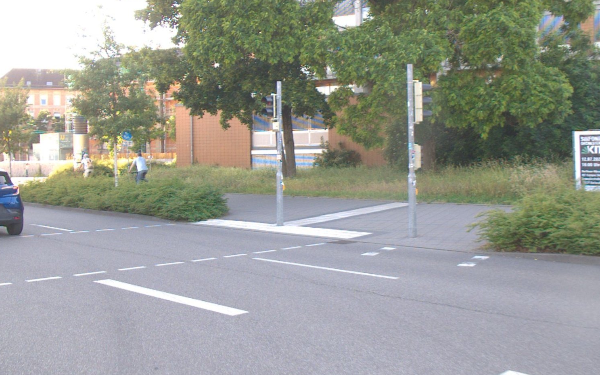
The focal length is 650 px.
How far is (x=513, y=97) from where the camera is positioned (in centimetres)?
2228

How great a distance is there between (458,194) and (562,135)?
8931 mm

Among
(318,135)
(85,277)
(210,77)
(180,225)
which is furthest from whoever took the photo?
(318,135)

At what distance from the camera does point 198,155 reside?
4521 cm

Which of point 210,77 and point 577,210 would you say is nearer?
point 577,210

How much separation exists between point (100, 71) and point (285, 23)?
20.7 ft

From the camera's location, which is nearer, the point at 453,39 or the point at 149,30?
the point at 453,39

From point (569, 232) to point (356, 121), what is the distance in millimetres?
13155

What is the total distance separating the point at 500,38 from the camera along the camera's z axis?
21.4 meters

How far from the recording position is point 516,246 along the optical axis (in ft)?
37.9

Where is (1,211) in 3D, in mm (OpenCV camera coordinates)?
(-6502, 490, 14298)

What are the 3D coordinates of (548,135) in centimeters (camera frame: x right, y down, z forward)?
(1035, -207, 2696)

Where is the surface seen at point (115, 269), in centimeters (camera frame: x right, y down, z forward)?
(-283, 120, 1011)

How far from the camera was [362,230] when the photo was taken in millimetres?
15082

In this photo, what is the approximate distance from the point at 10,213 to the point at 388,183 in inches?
523

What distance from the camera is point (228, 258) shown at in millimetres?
11240

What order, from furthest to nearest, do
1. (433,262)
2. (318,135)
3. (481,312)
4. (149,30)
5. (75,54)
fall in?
(318,135), (149,30), (75,54), (433,262), (481,312)

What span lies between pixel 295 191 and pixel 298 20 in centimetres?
638

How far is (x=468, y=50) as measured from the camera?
2180 cm

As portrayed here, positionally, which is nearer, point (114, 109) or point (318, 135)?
point (114, 109)

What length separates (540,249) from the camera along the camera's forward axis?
37.0 feet

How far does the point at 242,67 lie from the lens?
25231mm

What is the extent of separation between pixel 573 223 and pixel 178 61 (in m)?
21.5
